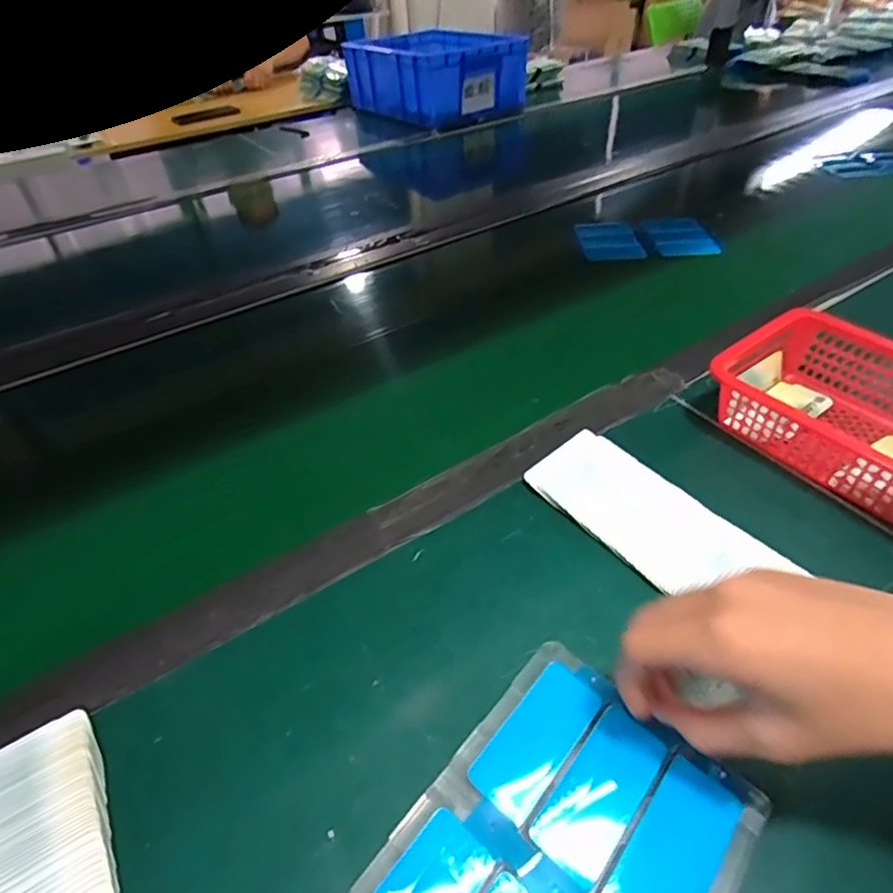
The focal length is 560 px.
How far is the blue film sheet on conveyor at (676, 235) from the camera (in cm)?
79.1
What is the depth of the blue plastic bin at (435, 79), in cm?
138.1
